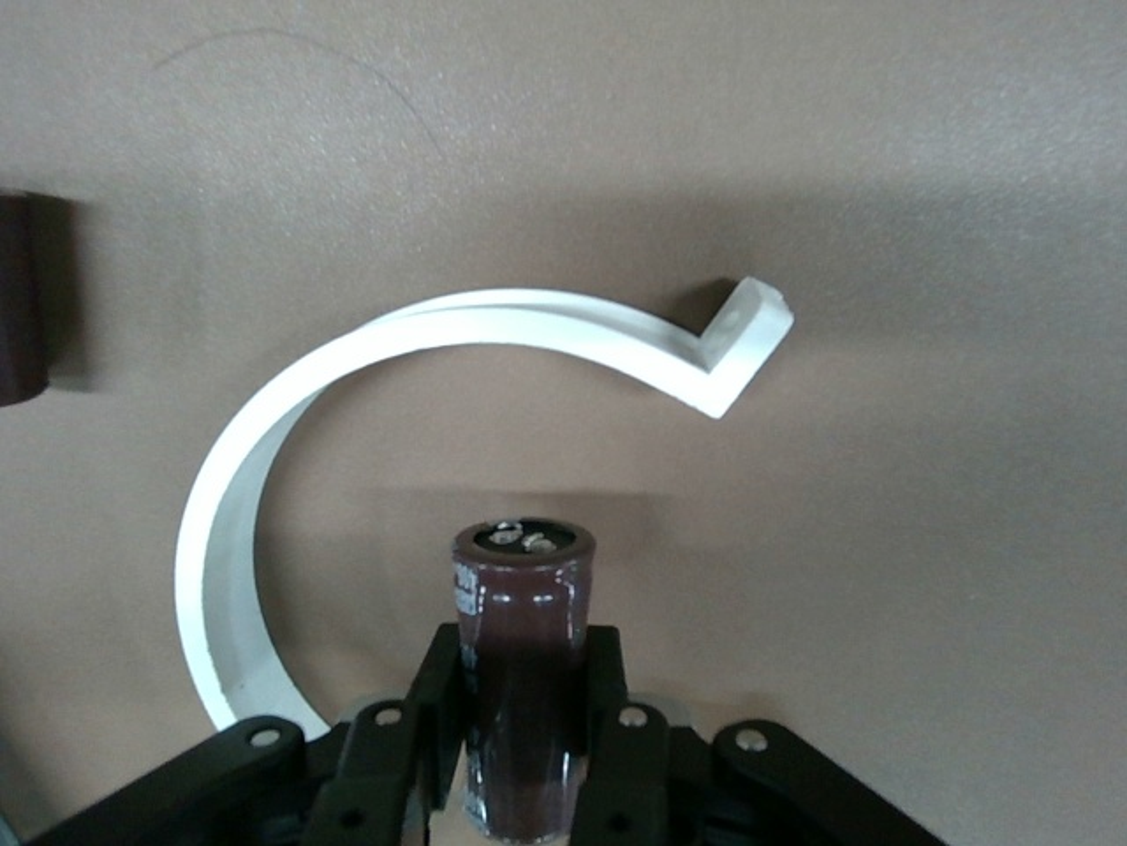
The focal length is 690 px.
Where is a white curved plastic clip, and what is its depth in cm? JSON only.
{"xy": [425, 344], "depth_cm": 13.8}
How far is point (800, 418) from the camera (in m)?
0.164
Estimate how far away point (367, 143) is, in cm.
15.0
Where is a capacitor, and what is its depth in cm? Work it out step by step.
Pixel: (523, 677)
Opposite edges: (467, 678), (583, 683)
Span in pixels = sqrt((583 - 467)**2 + (683 - 678)**2) = 116 px
Real span ~ 2.3 cm
Distance from the camera = focal length * real span / span in pixels = 690 * 2.3 / 116 = 13.7 cm
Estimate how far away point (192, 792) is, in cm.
9.8
